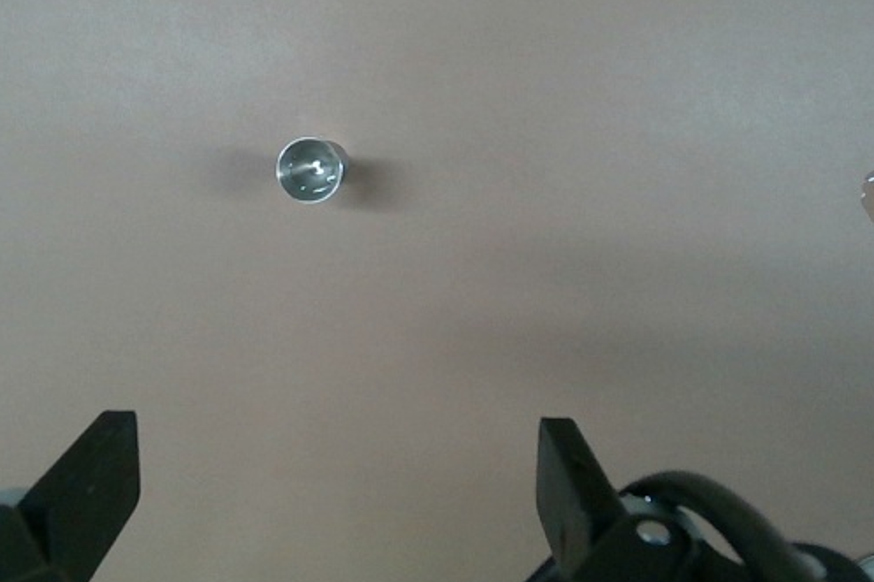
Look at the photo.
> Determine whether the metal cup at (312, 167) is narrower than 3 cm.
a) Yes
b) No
b
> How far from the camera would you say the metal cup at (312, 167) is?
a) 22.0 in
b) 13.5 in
a
